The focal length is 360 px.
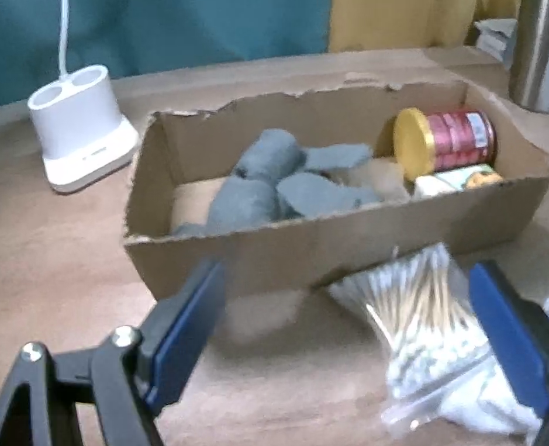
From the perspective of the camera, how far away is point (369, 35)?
1.475ft

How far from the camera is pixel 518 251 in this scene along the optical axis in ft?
0.69

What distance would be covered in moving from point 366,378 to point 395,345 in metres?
0.04

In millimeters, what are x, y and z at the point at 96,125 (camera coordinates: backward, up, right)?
(-317, 88, -181)

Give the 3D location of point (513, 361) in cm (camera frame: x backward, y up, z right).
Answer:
(-7.1, -3.8, 5.7)

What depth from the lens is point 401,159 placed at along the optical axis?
261mm

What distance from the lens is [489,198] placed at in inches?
6.74

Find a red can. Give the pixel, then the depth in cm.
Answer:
(447, 147), 22.3 cm

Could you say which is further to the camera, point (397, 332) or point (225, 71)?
point (225, 71)

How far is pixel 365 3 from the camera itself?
40.6cm

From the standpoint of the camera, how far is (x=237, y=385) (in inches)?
7.07

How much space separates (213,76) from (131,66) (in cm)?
13.1

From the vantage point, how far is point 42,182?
0.31 meters

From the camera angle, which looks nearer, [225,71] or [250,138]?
[250,138]

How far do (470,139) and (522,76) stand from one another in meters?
0.20

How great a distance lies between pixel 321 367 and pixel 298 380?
0.047 ft

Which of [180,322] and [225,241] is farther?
[225,241]

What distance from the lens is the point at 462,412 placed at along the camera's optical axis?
0.442 feet

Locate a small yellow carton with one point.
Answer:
[459, 180]

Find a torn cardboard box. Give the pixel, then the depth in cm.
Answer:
(348, 244), 18.1 cm
